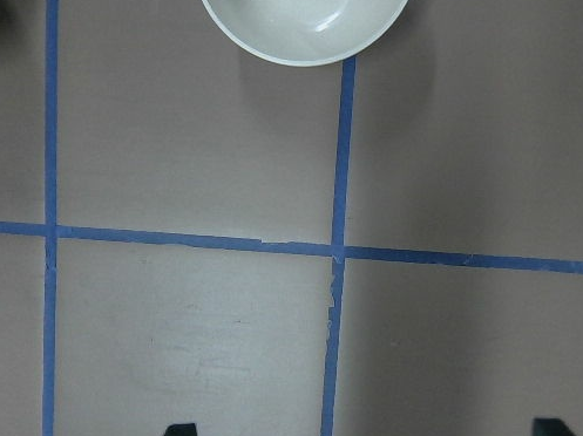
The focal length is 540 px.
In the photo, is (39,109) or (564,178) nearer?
(564,178)

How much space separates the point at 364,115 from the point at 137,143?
0.602ft

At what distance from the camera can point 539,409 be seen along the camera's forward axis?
0.43m

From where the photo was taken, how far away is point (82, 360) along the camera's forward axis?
46.8 cm

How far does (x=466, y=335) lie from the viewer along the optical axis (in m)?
0.43

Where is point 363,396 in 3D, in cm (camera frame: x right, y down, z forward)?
(5.9, 14.9, 44.5)

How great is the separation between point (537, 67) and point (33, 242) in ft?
1.41

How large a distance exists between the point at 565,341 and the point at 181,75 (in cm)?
37.4

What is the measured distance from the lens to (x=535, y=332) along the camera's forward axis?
1.392 ft

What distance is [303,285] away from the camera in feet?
1.46

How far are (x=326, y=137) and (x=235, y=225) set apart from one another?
10.2 centimetres

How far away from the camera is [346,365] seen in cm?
44.4

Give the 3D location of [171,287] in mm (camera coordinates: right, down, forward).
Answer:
(-99, 58, 455)

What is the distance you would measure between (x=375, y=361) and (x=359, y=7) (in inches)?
10.87

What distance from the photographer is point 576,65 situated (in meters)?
0.41

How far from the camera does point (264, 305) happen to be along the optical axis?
44.8 cm

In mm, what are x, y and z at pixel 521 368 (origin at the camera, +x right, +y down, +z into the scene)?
(186, 122, 428)

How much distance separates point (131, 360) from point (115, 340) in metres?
0.02

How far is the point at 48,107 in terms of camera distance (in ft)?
1.49

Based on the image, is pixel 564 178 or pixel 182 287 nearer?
pixel 564 178
